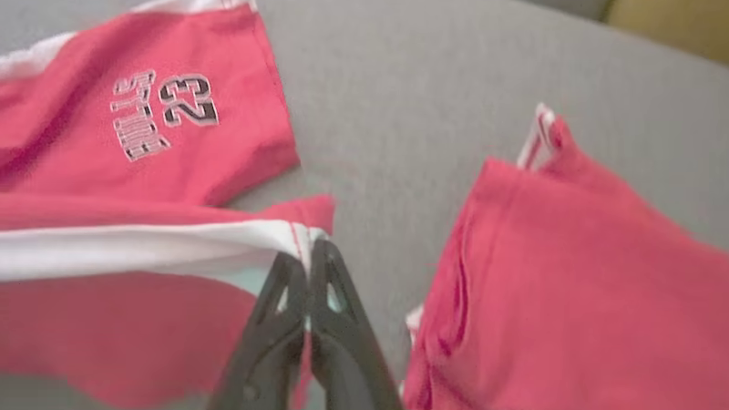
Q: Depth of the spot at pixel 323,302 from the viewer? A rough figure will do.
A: 85 mm
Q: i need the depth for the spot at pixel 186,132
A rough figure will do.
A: 263 mm
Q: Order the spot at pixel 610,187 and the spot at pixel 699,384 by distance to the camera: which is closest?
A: The spot at pixel 699,384
